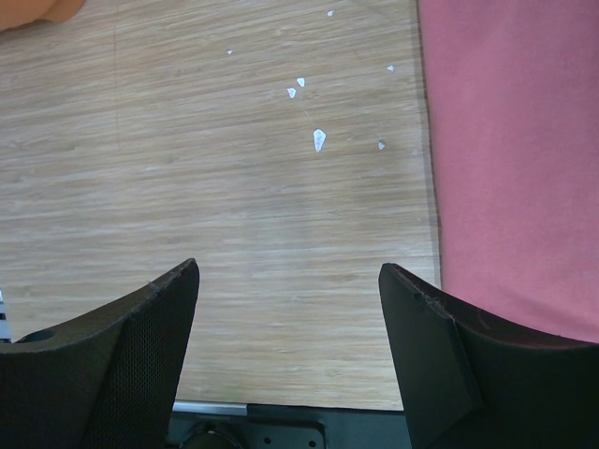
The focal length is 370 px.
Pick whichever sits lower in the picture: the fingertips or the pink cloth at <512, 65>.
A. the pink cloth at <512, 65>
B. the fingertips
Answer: B
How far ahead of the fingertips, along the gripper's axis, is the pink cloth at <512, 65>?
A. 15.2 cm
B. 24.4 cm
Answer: A
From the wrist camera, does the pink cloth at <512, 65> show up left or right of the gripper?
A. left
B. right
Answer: B
